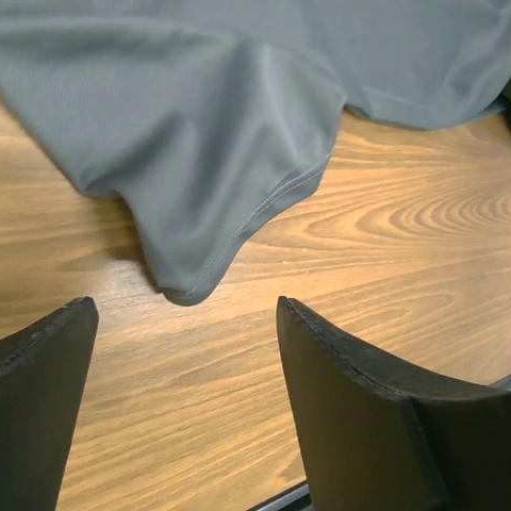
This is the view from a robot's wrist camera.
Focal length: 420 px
How far across, left or right, is the grey t-shirt at (193, 111) from the jaws, in centimetres?
0.2 centimeters to the right.
What forward distance along the gripper's axis separates the fingertips from the grey t-shirt at (193, 111), in centimetres?
9.7 centimeters.
